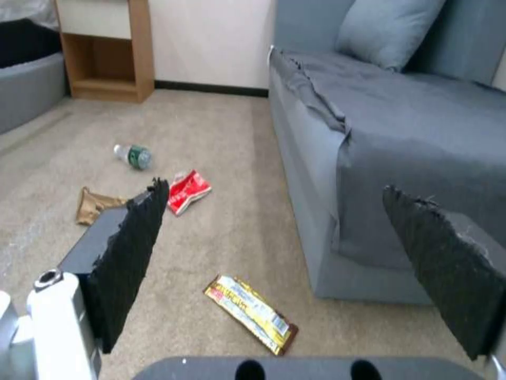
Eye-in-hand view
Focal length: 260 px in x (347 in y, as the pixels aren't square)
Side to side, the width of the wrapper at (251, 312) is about 2.6 inches.
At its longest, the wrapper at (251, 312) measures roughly 7.9 inches.
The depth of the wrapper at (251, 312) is 21.7 inches.
